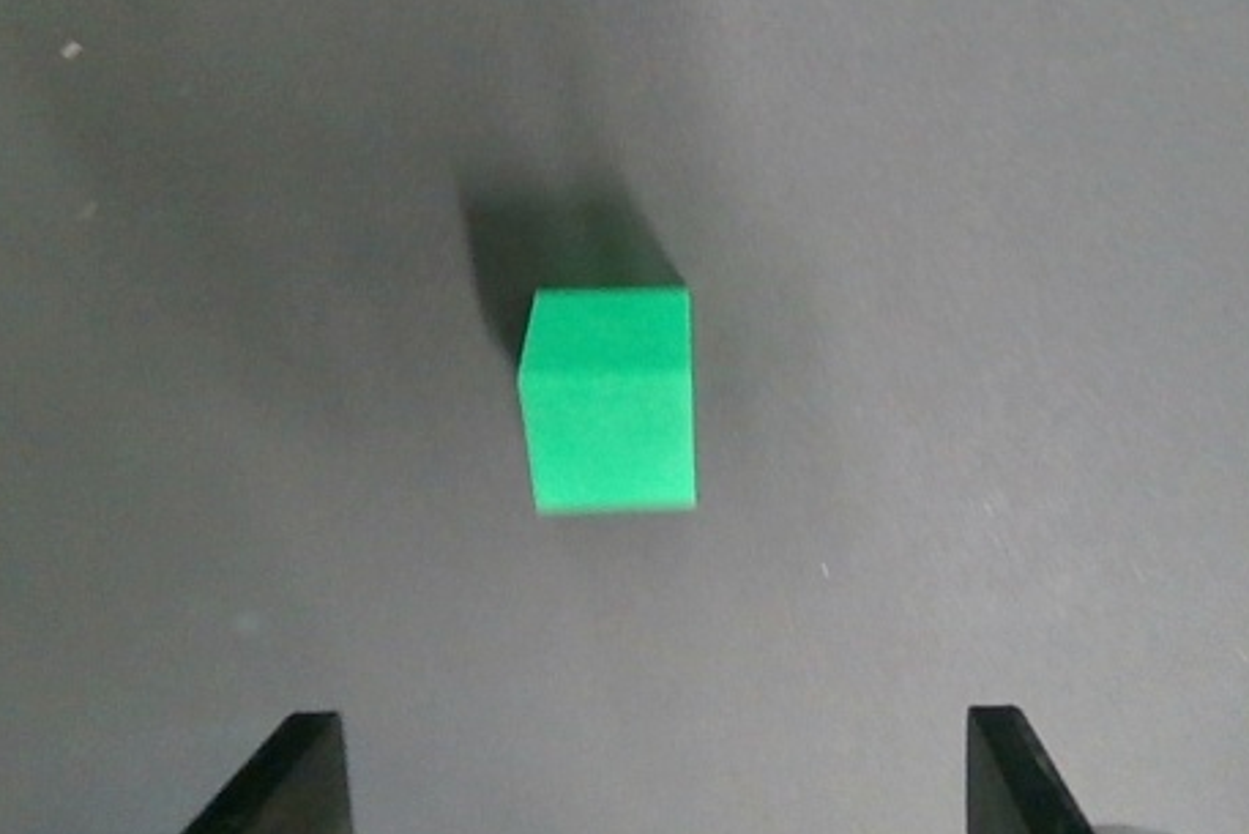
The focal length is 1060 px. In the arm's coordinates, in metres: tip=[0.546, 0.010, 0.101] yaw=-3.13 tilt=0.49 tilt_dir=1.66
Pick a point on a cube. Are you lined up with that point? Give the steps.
Cube: at (613, 403)
Where the gripper would land: (660, 487)
Gap right in the image: about -0.008 m
Gap up in the image: about 0.022 m
Image right, in the arm's axes = (cos(yaw), sin(yaw)) = (cos(-3.13), sin(-3.13)) = (-1.000, -0.012)
Image up, in the arm's axes = (-sin(yaw), cos(yaw)) = (0.012, -1.000)
Move = gap right * image right + gap up * image up = -0.008 * (-1.000, -0.012) + 0.022 * (0.012, -1.000) = (0.008, -0.022) m
New position = tip + move = (0.546, 0.010) + (0.008, -0.022) = (0.554, -0.012) m
Length of the move = sqrt(0.008^2 + (-0.022)^2) = 0.023 m
Lined up (within 0.02 m)? 0.023 >= 0.02, so no
